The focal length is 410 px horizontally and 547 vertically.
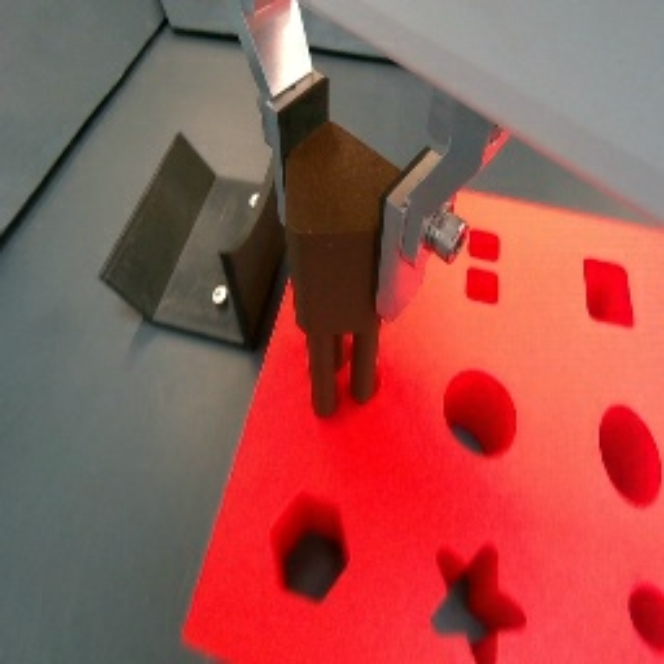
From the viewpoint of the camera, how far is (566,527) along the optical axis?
175mm

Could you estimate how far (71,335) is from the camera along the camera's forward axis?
0.292 m

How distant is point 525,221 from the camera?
0.255 meters

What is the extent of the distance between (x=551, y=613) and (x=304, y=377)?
132mm

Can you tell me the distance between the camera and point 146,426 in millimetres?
259

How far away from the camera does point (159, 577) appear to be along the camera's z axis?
0.220 m

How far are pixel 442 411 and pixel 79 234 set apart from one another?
0.310 m

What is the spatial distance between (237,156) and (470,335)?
0.252m

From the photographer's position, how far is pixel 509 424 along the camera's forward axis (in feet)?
0.672

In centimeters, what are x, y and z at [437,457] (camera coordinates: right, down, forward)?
(5.3, 4.5, 19.1)

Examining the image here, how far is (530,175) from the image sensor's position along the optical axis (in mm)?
347

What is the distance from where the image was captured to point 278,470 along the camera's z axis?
19.2cm

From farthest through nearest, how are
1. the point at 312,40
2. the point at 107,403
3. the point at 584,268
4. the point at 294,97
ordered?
the point at 312,40
the point at 107,403
the point at 584,268
the point at 294,97

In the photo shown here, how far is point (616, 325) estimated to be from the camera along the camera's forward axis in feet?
0.719

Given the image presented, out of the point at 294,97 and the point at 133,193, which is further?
the point at 133,193

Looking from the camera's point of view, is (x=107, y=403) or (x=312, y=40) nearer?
(x=107, y=403)

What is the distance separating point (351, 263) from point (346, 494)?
90 millimetres

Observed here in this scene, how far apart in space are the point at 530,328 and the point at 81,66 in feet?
1.427

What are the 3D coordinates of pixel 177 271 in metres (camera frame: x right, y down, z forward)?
(-0.111, -0.034, 0.306)

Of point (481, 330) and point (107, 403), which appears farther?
point (107, 403)

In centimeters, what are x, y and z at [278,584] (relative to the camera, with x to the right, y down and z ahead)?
(-2.0, 8.3, 17.5)

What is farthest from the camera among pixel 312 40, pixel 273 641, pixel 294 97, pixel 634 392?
pixel 312 40

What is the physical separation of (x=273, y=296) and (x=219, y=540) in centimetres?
15.0
